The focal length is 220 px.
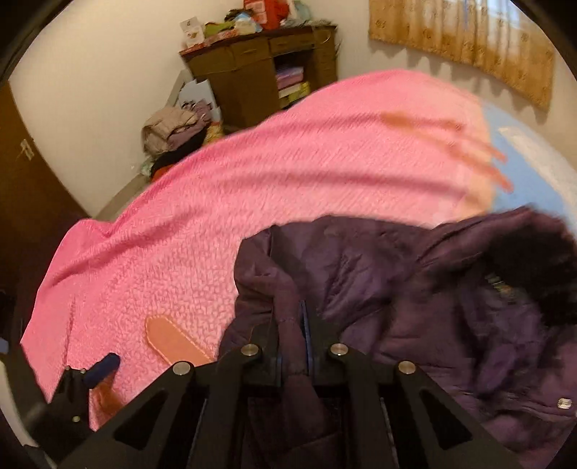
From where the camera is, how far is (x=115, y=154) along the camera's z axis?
999 millimetres

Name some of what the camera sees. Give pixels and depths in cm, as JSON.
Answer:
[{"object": "pink blanket", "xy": [325, 162], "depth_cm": 24.2}, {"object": "jacket", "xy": [415, 307], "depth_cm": 12.3}]

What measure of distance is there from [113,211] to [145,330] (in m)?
1.527

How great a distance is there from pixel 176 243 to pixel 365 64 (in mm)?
2009

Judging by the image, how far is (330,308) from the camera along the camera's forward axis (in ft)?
0.443

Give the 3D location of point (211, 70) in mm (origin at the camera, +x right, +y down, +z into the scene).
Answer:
(-486, -1073, 950)

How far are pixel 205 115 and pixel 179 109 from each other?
19.6 cm

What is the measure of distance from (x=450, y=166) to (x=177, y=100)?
1.644 meters

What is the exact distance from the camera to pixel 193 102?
115.4cm

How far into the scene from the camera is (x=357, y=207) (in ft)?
0.688

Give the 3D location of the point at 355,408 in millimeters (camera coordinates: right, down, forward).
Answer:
(17, 43, 46)

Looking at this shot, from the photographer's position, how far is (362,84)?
0.416 metres

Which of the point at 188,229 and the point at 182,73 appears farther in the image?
the point at 182,73

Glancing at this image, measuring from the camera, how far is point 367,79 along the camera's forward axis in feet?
1.443

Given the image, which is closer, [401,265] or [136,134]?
[401,265]

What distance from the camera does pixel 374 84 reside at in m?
0.421

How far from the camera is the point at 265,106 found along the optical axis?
46.71 inches

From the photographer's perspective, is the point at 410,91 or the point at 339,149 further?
the point at 410,91
